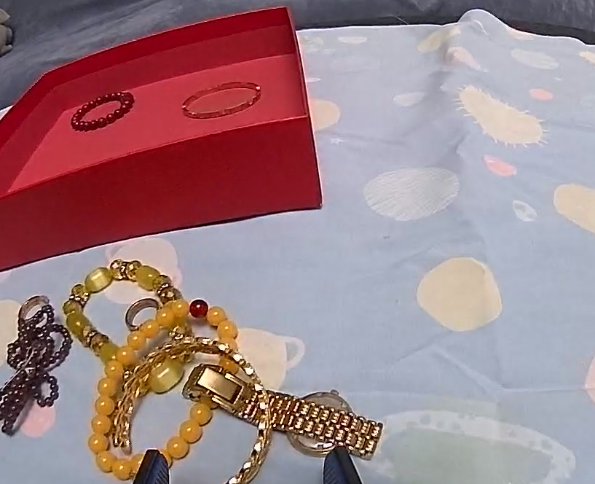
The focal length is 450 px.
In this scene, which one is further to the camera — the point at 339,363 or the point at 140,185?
the point at 140,185

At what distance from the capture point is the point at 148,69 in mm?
393

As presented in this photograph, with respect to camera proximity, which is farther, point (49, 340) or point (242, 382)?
point (49, 340)

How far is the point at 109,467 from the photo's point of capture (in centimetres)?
13.4

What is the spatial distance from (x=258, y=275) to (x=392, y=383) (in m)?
0.076

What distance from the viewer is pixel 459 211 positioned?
0.656 feet

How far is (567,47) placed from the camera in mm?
387

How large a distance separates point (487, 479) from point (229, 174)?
0.531 ft

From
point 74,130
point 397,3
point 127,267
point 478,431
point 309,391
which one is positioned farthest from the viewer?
point 397,3

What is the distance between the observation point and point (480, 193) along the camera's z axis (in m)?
0.206

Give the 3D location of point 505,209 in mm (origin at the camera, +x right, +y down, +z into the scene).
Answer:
(100, -20, 202)

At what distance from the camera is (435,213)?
0.205m

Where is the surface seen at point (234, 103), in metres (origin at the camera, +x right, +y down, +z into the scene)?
(-0.045, -0.107, 0.332)

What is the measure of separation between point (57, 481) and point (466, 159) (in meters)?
0.239

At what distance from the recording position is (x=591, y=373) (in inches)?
5.43

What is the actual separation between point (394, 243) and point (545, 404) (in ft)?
0.305

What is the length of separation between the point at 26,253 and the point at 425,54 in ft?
1.138

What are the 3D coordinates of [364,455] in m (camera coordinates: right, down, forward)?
(0.022, 0.065, 0.129)

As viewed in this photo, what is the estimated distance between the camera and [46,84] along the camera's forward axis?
1.246 feet

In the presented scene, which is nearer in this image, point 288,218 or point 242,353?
point 242,353

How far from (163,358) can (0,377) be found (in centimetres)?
9.3

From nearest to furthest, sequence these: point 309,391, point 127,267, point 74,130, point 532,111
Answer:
point 309,391, point 127,267, point 532,111, point 74,130

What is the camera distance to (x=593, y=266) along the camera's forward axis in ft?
0.575
